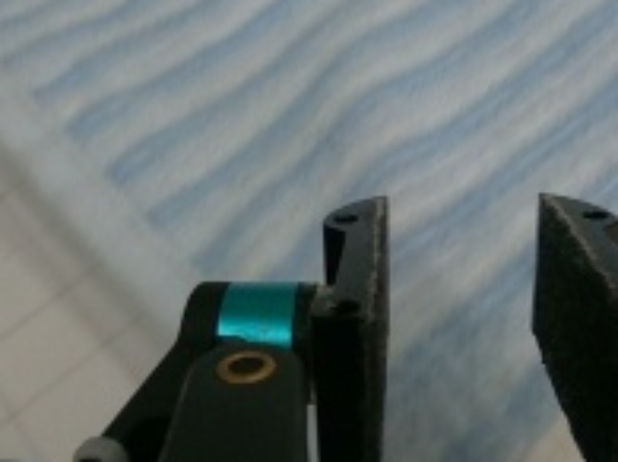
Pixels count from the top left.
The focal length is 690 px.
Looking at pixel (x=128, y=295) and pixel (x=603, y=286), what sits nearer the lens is pixel (x=603, y=286).
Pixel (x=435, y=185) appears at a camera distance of 162 millimetres.
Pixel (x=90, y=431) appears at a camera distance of 147 millimetres.
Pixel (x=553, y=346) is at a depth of 91 millimetres.
